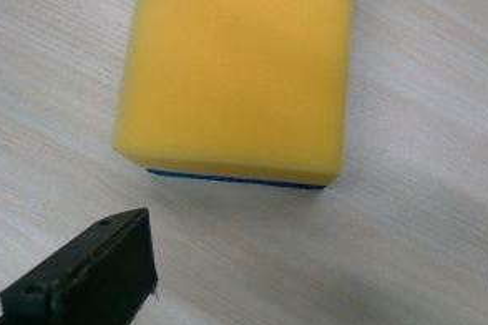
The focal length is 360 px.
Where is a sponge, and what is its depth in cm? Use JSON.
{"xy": [229, 113], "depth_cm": 10.6}
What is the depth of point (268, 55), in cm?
10.8
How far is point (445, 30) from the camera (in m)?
0.15
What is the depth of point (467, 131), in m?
0.15
